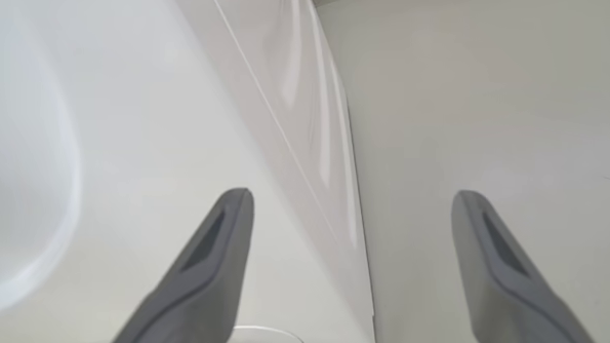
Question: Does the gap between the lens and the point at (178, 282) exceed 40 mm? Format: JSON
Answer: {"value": true}

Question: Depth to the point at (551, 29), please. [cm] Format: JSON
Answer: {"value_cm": 73.4}

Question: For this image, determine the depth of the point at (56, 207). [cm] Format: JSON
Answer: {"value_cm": 33.5}

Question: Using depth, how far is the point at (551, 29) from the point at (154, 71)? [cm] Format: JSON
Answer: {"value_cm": 67.9}

